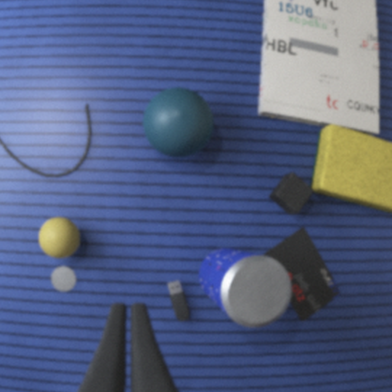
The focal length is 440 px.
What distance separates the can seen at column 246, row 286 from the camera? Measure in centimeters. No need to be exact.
Roughly 31 cm.
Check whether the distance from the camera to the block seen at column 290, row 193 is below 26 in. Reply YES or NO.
YES.
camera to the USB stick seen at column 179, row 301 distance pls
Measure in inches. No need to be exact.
The USB stick seen at column 179, row 301 sits about 17 in away.
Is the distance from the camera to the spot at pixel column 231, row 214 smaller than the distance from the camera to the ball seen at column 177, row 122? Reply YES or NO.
NO.
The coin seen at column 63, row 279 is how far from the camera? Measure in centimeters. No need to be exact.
The coin seen at column 63, row 279 sits about 42 cm away.
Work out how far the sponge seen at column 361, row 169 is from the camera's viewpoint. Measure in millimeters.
Its depth is about 436 mm.
